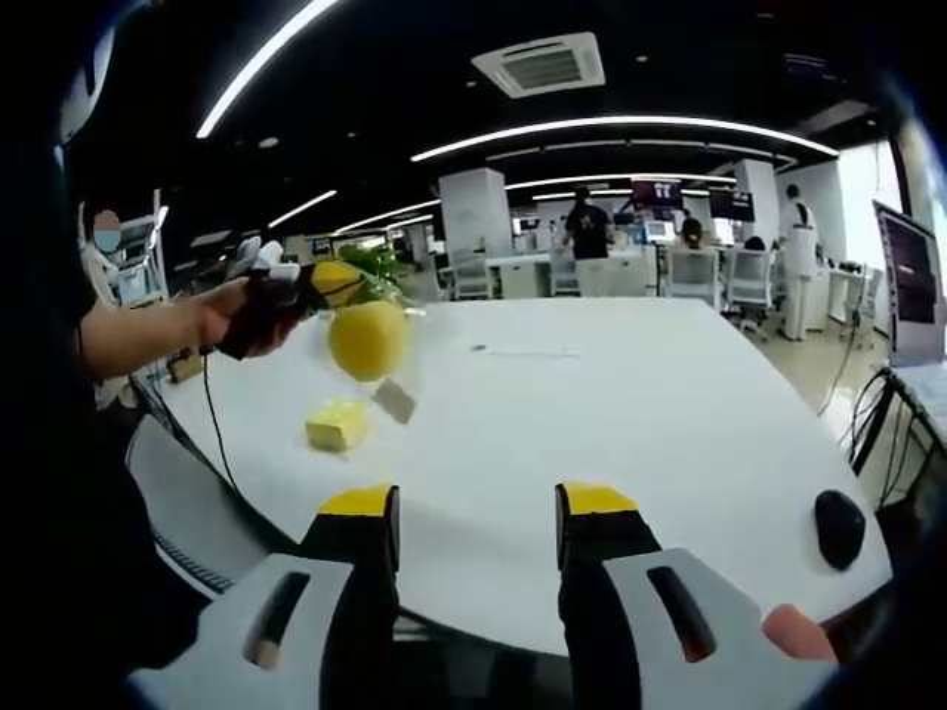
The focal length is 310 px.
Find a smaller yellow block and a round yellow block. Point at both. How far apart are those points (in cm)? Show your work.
Smaller yellow block: at (336, 428), depth ≈ 41.3 cm
Round yellow block: at (370, 332), depth ≈ 26.6 cm
Gap in the image plane ≈ 17.0 cm
Depth gap = 41.3 - 26.6 = 14.7 cm
Distance = √(gap in the image plane² + depth gap²) = √(17.0² + 14.7²) = 22.5 cm
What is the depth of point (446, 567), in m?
0.23
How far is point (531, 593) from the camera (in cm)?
19.1
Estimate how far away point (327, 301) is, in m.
0.29
